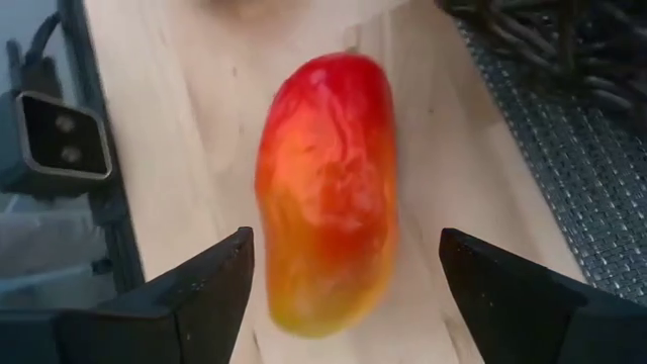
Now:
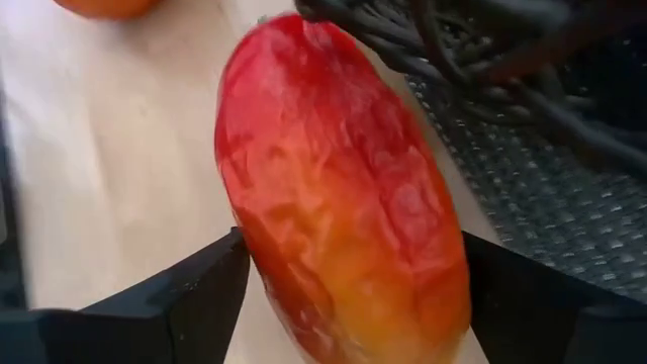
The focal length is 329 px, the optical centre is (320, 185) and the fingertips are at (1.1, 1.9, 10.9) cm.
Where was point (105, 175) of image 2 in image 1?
[200, 130]
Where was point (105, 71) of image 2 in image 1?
[197, 32]
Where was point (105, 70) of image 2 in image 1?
[197, 31]
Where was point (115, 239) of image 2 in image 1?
[208, 186]
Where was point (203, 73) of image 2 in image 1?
[288, 40]
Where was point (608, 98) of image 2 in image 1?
out of view
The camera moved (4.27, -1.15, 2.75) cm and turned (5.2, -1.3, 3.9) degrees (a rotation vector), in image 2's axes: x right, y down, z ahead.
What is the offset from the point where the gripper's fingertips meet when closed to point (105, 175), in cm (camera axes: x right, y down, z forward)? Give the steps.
In image 1: (200, 130)
Lens distortion: small
With the camera's turn undone = (200, 130) rotated by (-5.2, 1.3, -3.9) degrees = (207, 168)
Shift in x = 207 - 105 = 102 px
Pixels from centre = 207 - 320 = -113 px
Depth = (focal length * move right - pixels from centre * move ahead) / shift = (329 * 4.27 - (-113) * 2.75) / 102 = (1404.83 - (-310.75)) / 102 = 1715.58 / 102 = 16.8 cm
Right of the camera = (x - centre x) * depth / focal length = (105 - 320) * 16.8 / 329 = -11.0 cm
Down from the camera = (y - centre y) * depth / focal length = (175 - 185) * 16.8 / 329 = -0.5 cm
From the fingertips = (right, down, depth) - fingertips = (-11.0, -0.5, 16.8) - (1.1, 1.9, 10.9) = (-12.1, -2.4, 5.9) cm
Would closing now pinch that exact spot? no
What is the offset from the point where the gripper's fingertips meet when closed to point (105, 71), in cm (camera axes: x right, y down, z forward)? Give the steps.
In image 1: (197, 32)
Lens distortion: small
With the camera's turn undone = (197, 32) rotated by (-5.2, 1.3, -3.9) degrees = (201, 76)
Shift in x = 201 - 105 = 96 px
Pixels from centre = 201 - 320 = -119 px
Depth = (focal length * move right - pixels from centre * move ahead) / shift = (329 * 4.27 - (-119) * 2.75) / 96 = (1404.83 - (-327.25)) / 96 = 1732.08 / 96 = 18.0 cm
Right of the camera ~ -11.9 cm
Down from the camera ~ -6.3 cm
From the fingertips = (right, down, depth) - fingertips = (-11.9, -6.3, 18.0) - (1.1, 1.9, 10.9) = (-13.0, -8.2, 7.1) cm
Would closing now pinch that exact spot? no
